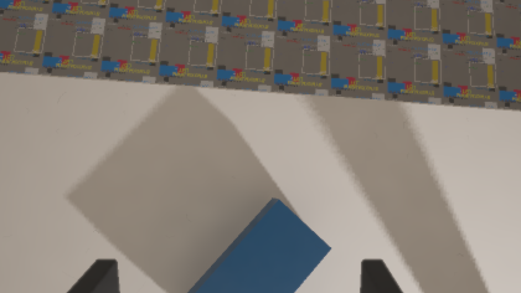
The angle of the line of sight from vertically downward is 8 degrees.
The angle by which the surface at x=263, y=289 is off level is 0 degrees.
